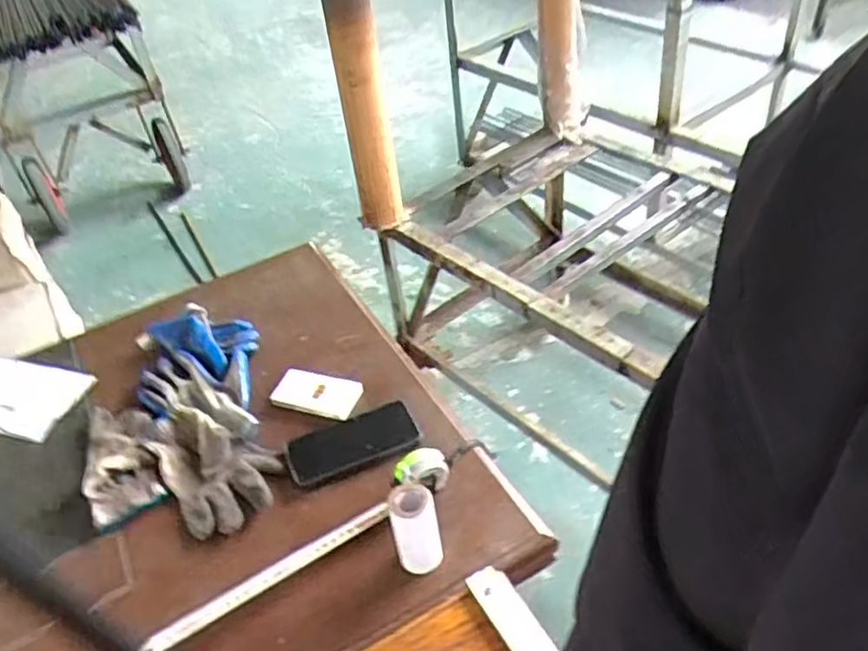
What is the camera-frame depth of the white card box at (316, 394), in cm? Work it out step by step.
Edge pixels: (275, 387), (357, 403)
Physical size parallel to the image plane ~ 10.9 cm
Size in pixels = sqrt((357 - 275)**2 + (403 - 387)**2) = 84 px
Focal length ~ 690 px
Distance = focal length * physical size / size in pixels = 690 * 10.9 / 84 = 89.5 cm
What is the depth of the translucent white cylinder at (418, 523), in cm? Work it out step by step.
Edge pixels: (406, 482), (424, 575)
Physical size parallel to the image plane ~ 9.4 cm
Size in pixels = sqrt((424 - 406)**2 + (575 - 482)**2) = 95 px
Distance = focal length * physical size / size in pixels = 690 * 9.4 / 95 = 68.3 cm
